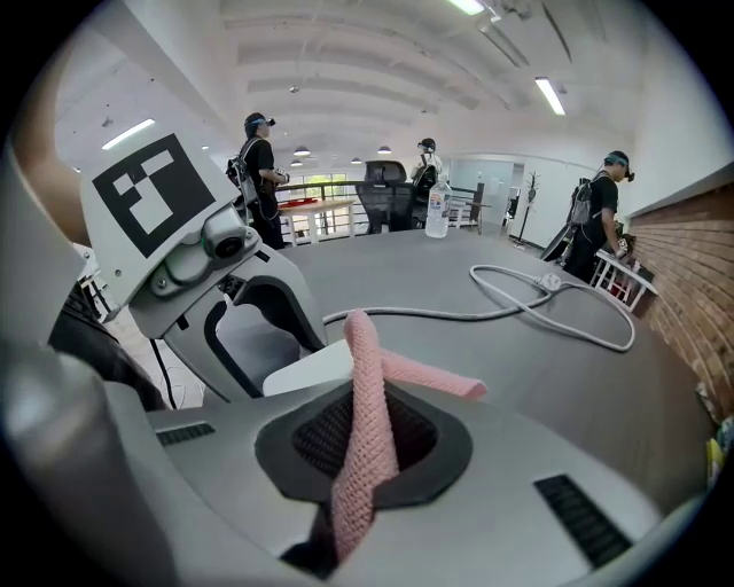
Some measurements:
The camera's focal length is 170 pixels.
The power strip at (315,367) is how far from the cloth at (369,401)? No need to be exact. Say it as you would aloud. Sixty-three millimetres
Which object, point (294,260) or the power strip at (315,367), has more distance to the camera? Point (294,260)
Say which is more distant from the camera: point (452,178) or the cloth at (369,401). Point (452,178)
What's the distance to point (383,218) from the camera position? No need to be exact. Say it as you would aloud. One thousand four hundred four millimetres
